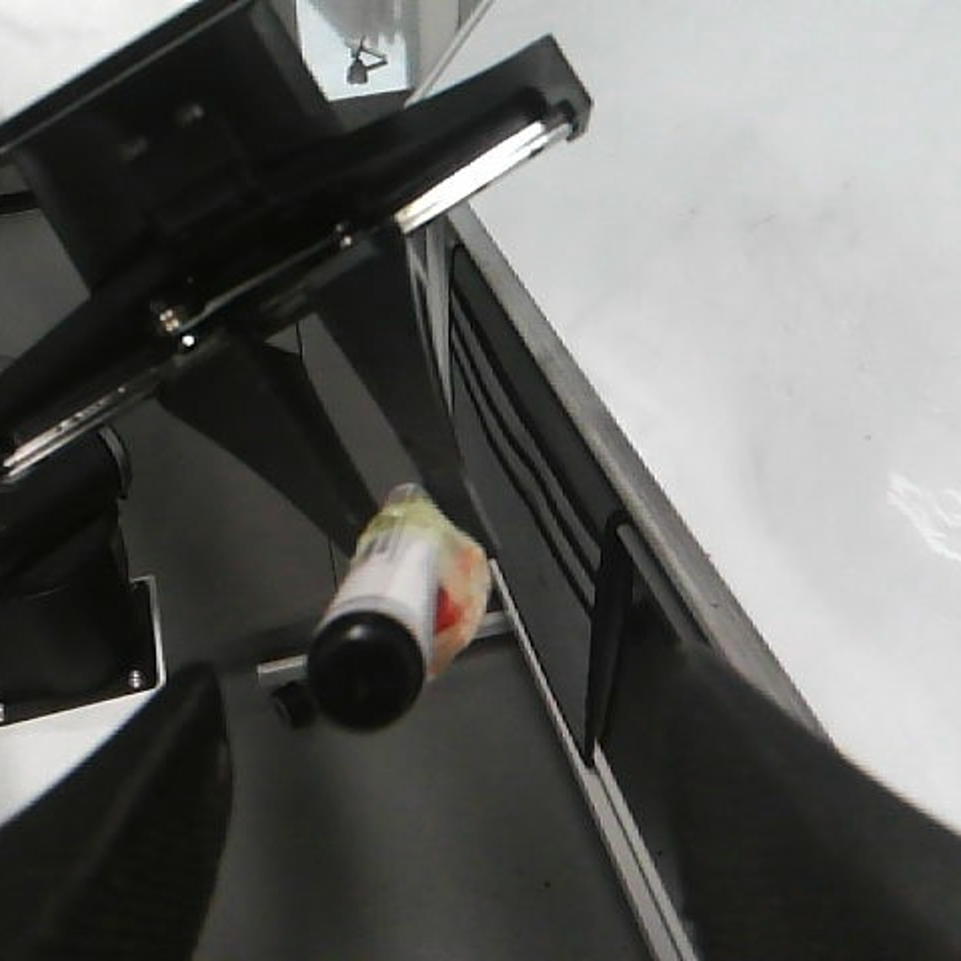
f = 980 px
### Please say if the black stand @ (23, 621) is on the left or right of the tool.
left

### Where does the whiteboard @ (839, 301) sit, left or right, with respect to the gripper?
right

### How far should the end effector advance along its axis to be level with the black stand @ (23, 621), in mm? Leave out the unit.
319

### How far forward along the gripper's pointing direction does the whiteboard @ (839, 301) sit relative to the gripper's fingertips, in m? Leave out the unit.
0.333

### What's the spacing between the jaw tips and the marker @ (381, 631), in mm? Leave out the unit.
16

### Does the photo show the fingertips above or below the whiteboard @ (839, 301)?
below

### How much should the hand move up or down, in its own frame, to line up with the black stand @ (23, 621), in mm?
168 down

